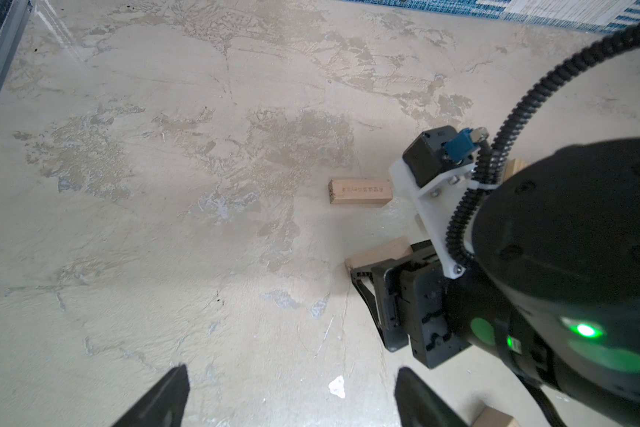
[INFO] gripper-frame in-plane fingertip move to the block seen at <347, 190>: 6.8 centimetres right and 2.1 centimetres down
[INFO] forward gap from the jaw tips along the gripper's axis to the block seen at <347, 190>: 21.5 centimetres
